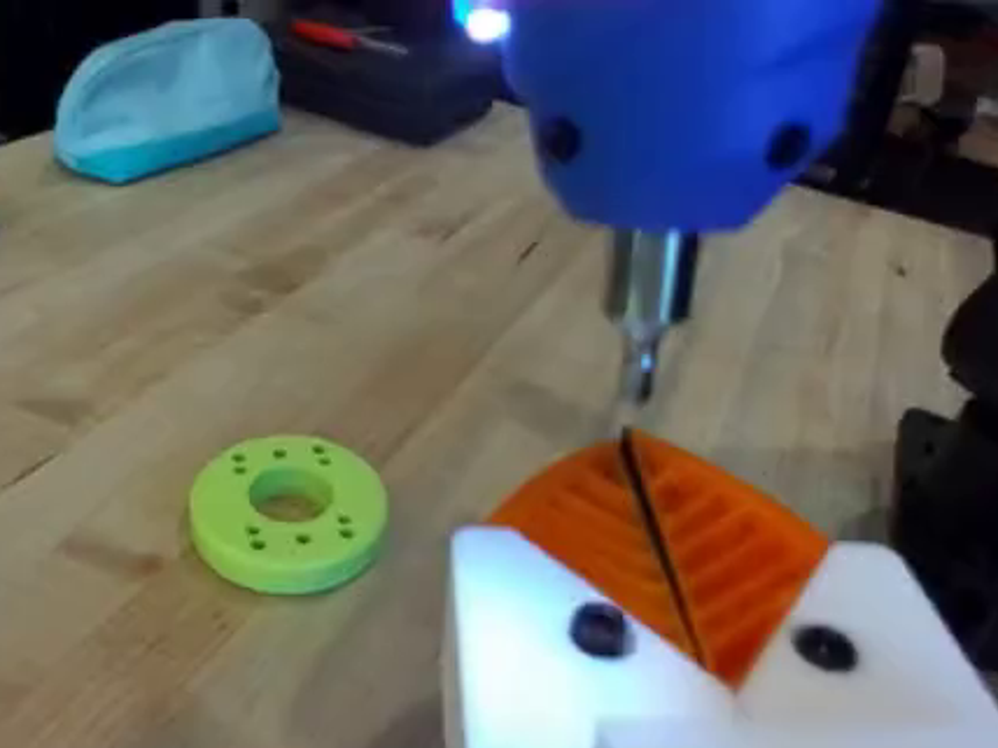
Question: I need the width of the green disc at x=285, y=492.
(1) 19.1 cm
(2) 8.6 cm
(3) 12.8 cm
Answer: 2

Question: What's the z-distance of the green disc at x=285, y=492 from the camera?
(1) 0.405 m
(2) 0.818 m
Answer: 1

